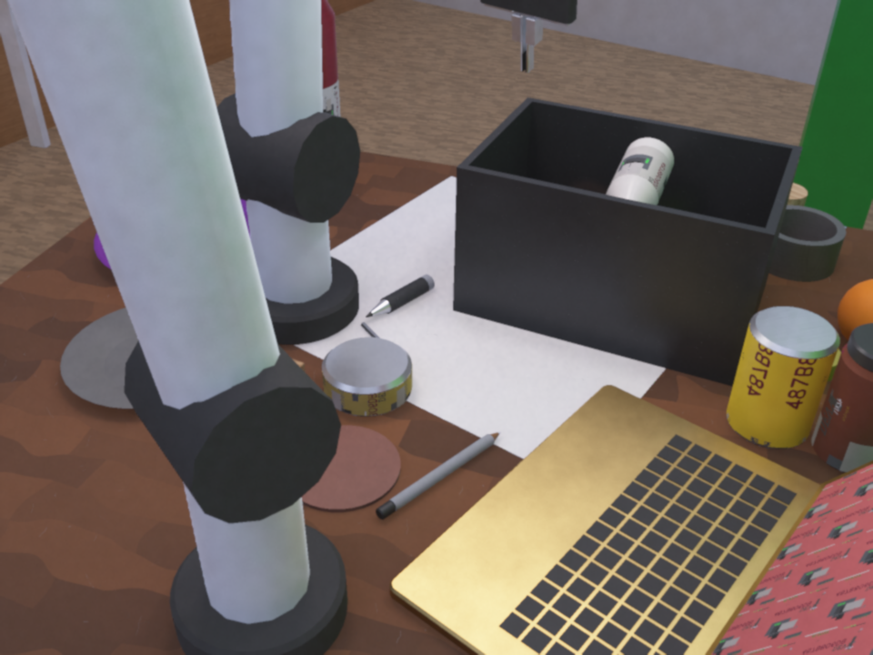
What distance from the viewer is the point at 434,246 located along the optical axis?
1.092 m

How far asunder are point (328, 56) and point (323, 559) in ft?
2.101

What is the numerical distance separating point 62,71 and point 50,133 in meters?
3.282

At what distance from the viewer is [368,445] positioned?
0.804 metres

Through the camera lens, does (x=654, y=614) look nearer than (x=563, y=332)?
Yes

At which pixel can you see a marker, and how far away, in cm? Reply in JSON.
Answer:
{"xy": [403, 296], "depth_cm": 97.6}

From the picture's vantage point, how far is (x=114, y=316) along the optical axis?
0.944m

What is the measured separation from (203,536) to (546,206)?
455 millimetres

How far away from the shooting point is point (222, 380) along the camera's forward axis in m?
0.491

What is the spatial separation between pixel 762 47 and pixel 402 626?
3782mm

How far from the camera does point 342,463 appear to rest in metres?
0.786

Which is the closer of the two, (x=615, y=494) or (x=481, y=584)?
(x=481, y=584)

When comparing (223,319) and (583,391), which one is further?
(583,391)

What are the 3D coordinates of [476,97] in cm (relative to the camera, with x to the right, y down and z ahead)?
(16.0, -93.0, 366.7)

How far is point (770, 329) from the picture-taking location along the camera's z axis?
772 millimetres

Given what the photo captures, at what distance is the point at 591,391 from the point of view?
87.3 centimetres

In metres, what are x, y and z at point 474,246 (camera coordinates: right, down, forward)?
(0.038, -0.083, 0.924)

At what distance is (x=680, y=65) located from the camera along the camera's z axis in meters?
4.001
